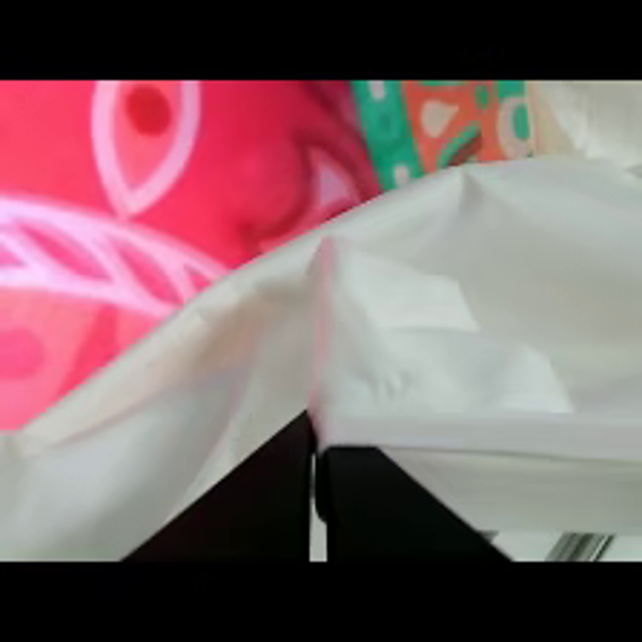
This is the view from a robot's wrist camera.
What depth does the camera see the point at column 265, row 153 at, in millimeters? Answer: 279 millimeters.
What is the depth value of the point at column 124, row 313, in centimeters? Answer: 24.8 centimeters.
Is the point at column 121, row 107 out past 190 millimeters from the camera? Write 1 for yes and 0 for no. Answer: 1
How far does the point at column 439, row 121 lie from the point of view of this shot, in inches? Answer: 13.5 inches.
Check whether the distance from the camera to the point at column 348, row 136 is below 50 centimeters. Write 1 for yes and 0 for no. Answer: 1
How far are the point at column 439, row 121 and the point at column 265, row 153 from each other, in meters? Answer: 0.110 meters.
